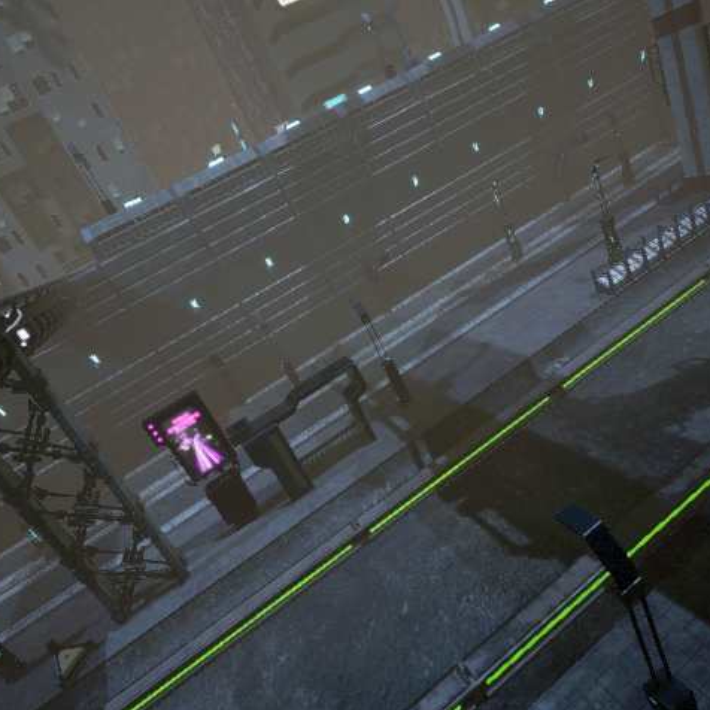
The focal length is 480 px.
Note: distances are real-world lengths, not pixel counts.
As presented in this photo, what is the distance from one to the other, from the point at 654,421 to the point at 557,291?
10687 millimetres

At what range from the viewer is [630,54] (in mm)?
39097

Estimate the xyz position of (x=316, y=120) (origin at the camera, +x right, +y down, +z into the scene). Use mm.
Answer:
(-2567, -15619, 30837)

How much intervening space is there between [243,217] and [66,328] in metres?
12.3

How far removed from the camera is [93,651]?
696 inches

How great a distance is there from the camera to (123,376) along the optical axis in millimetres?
28700

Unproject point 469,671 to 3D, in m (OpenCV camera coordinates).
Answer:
(2.72, 7.61, 12.02)

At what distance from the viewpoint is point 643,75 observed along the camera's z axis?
39848 mm

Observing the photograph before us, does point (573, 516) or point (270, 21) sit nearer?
point (573, 516)

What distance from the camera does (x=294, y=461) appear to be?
19761mm

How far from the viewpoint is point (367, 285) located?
33.9 metres

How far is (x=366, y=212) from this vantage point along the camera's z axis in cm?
3292

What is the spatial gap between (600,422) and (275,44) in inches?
1649

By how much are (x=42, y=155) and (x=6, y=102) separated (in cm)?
562

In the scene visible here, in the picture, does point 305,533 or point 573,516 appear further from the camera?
point 305,533

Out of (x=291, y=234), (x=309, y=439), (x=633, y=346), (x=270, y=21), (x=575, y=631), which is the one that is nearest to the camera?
(x=575, y=631)

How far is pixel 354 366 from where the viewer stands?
20.3 m

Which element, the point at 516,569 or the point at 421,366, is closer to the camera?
the point at 516,569

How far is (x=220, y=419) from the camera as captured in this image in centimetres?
3120

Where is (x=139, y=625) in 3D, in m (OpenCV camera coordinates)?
(-7.98, 9.93, 17.78)

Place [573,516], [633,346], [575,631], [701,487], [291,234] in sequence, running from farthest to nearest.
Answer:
[291,234] → [633,346] → [701,487] → [575,631] → [573,516]

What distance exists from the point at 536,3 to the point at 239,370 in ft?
160

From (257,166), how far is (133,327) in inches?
502
